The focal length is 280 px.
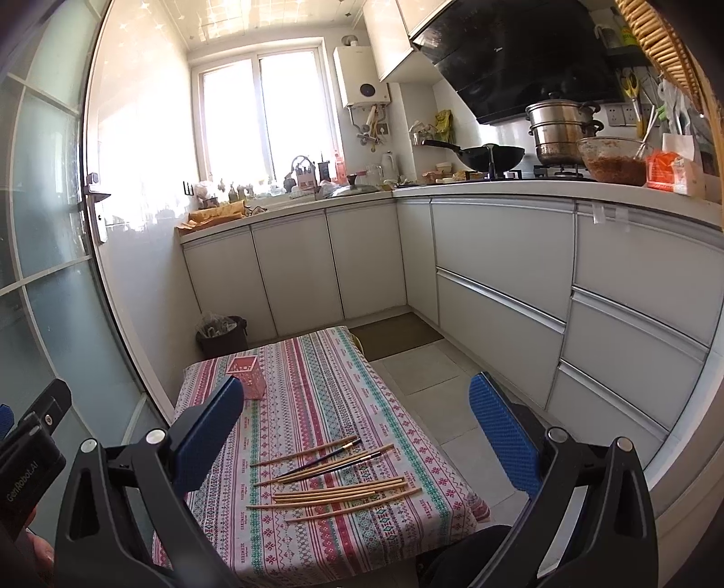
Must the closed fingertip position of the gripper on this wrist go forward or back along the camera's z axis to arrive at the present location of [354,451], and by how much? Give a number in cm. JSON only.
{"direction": "forward", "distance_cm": 36.7}

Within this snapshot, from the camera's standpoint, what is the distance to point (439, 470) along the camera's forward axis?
1.359 feet

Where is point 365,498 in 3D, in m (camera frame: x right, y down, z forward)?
(0.015, 0.337, 0.386)

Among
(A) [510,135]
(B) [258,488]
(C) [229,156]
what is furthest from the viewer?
(C) [229,156]

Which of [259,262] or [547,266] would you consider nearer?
[547,266]

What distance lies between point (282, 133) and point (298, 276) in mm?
1196

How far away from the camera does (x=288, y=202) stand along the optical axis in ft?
5.813

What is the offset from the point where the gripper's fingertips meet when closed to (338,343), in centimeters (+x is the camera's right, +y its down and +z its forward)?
(-6.0, 10.8, 77.9)

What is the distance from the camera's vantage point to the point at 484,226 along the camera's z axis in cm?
84.6

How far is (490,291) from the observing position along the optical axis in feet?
2.977

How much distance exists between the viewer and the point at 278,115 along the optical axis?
1729mm

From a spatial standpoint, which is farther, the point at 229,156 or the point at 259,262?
the point at 229,156

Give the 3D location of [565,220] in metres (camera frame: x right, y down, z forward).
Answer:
(0.510, -0.195, 0.521)

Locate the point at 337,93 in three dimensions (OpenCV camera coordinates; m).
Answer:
(-0.137, -1.521, 1.652)

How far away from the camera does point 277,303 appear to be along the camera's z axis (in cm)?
148.7

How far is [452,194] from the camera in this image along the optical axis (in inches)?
38.05

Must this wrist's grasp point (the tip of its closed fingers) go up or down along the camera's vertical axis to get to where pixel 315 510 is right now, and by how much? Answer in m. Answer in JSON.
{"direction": "down", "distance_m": 0.321}

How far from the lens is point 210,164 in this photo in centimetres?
171.4

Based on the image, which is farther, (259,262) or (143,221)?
(259,262)

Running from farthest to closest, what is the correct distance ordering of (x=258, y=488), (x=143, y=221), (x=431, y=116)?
(x=431, y=116), (x=143, y=221), (x=258, y=488)

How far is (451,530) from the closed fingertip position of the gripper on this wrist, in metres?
0.438

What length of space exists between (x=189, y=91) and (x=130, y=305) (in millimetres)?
1877

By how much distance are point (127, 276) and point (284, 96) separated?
1.802 m

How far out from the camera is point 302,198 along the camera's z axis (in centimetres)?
175.6

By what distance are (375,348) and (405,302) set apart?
407 millimetres

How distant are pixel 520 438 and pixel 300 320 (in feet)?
5.042

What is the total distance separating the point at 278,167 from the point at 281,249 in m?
0.879
